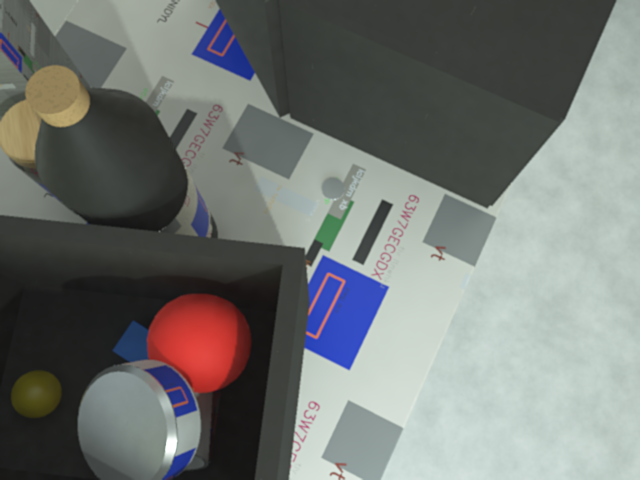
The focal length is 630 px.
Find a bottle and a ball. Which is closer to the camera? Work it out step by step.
Bottle: pixel (112, 158), depth ≈ 39.2 cm
Ball: pixel (36, 394), depth ≈ 56.6 cm
Depths: 39.2 < 56.6
Answer: bottle
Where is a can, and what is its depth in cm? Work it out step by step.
Position in the image: (139, 422)
Edge pixels: (78, 420), (200, 420)
Apparent span = 200 - 78 = 122 px
Actual span ≈ 8.6 cm
Distance = focal length * actual span / apparent span = 630 * 8.6 / 122 = 44.4 cm
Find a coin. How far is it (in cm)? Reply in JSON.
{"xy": [333, 188], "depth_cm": 66.2}
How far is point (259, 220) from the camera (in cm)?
65.5
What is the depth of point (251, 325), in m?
0.623
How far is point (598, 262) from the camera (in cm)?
127.1
